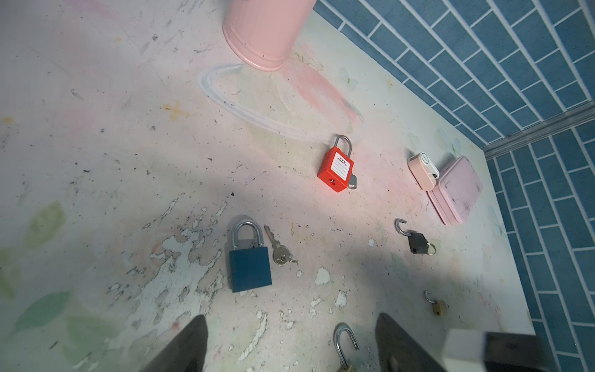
Q1. If two balls were rolled at equal speed straight from the camera, one to the small open brass padlock at pixel 437,305 and one to the shut blue padlock at pixel 249,267, which object would be hit first, the shut blue padlock at pixel 249,267 or the small open brass padlock at pixel 437,305?
A1. The shut blue padlock

Q2. Were the loose key at pixel 277,250 swapped with the small open brass padlock at pixel 437,305, would the loose key at pixel 277,250 move toward the left side of the frame?
A2. No

Q3. If I crop the image to keep only what lies left of the gripper, will the small open brass padlock at pixel 437,305 still be in the crop?
A3. No

